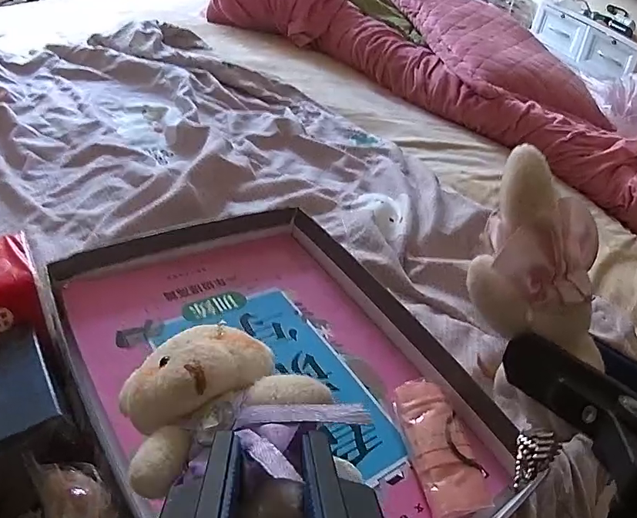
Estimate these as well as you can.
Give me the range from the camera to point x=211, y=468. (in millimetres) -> 96mm
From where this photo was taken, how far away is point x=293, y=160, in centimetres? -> 57cm
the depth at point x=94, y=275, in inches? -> 13in
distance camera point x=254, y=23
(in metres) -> 1.09m
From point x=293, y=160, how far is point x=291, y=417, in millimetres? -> 472mm
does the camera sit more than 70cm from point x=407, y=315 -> No
